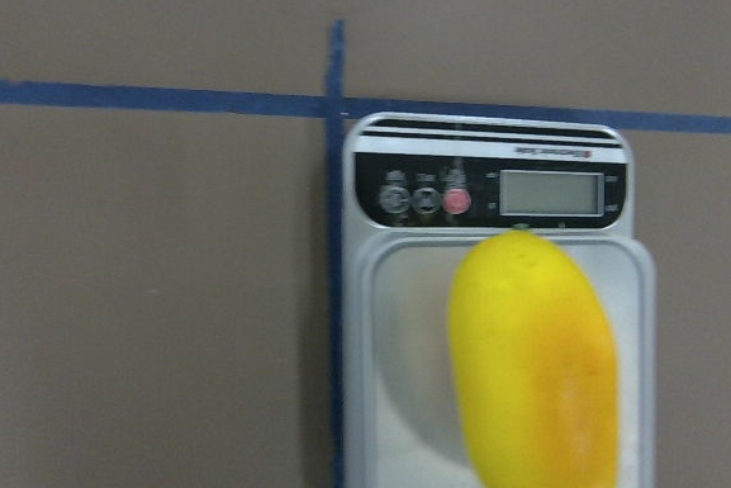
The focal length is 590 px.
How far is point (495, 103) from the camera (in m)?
0.30
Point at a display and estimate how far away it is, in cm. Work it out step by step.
Location: (550, 193)
Opposite edges: (551, 171), (551, 216)
Size in pixels = 216 − 171 = 45 px
Actual size ≈ 2.2 cm
Depth = focal length × actual size / size in pixels = 590 × 2.2 / 45 = 28.8 cm
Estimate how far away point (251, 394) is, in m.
0.27
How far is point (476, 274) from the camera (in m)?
0.24
